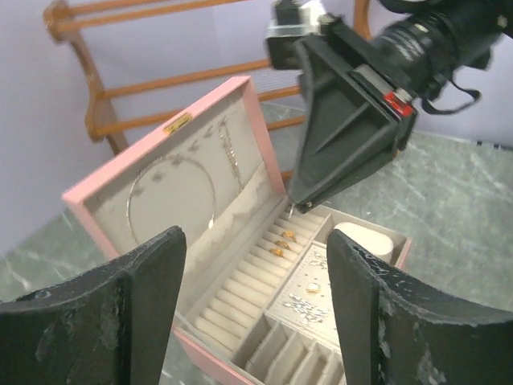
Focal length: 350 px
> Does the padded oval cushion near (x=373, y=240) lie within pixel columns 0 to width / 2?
no
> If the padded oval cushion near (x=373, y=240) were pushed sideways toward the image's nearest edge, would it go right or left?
right
